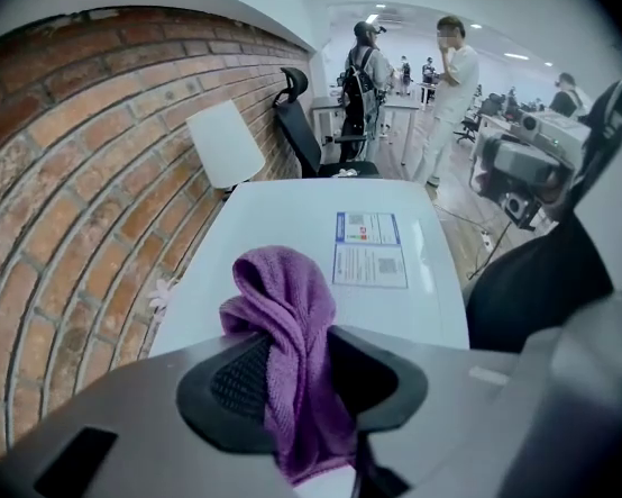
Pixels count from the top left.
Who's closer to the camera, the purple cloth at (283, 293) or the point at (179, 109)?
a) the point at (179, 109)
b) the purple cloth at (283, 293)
b) the purple cloth at (283, 293)
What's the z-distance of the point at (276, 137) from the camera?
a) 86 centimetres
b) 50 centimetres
a) 86 centimetres
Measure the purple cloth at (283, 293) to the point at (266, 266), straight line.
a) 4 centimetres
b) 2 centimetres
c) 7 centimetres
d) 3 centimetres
b) 2 centimetres
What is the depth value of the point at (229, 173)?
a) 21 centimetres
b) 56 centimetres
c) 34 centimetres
c) 34 centimetres
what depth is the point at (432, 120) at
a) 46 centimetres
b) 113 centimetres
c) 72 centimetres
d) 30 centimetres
b) 113 centimetres
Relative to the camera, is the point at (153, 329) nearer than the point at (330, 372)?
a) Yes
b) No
b) No
